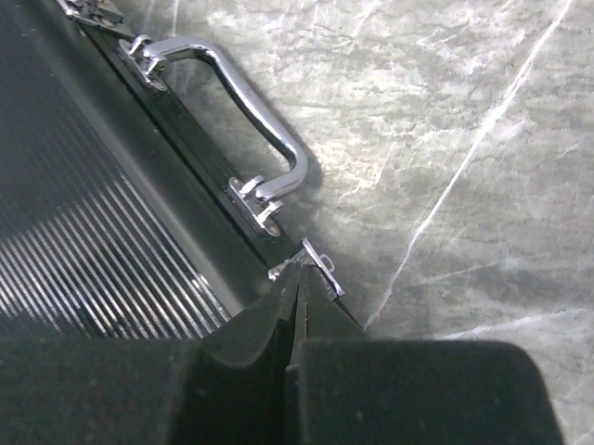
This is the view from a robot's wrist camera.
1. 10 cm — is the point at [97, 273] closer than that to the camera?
no
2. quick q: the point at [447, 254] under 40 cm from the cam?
yes
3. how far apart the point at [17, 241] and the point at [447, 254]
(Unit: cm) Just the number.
21.2
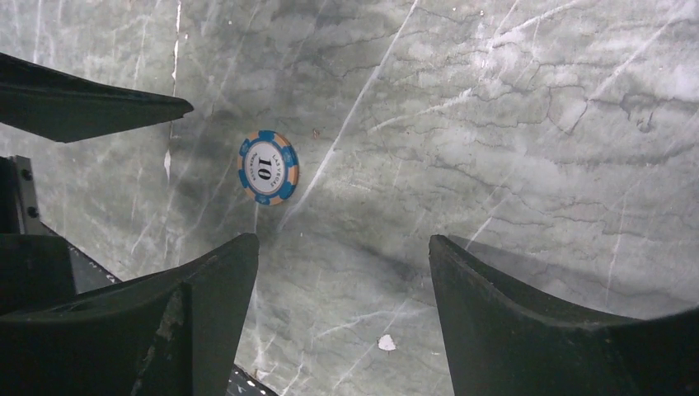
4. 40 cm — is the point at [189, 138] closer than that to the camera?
yes
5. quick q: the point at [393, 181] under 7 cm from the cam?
no
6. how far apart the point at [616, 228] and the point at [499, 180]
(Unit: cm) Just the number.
4.1
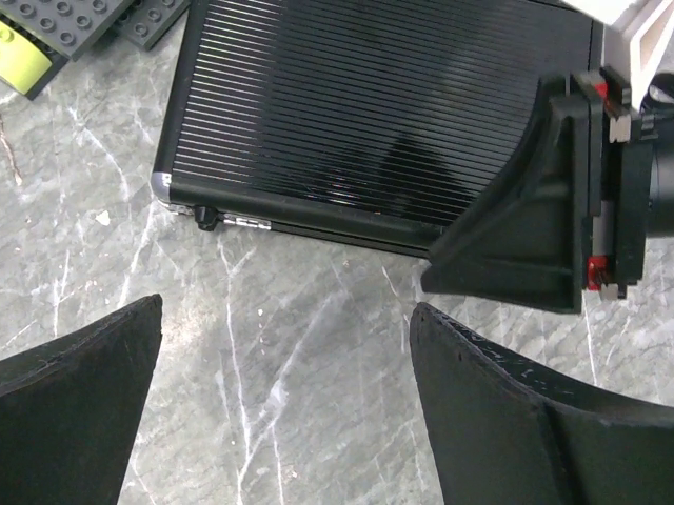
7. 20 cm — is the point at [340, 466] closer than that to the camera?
no
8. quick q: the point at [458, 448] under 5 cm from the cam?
no
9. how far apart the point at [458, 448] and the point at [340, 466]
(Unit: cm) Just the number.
25.5
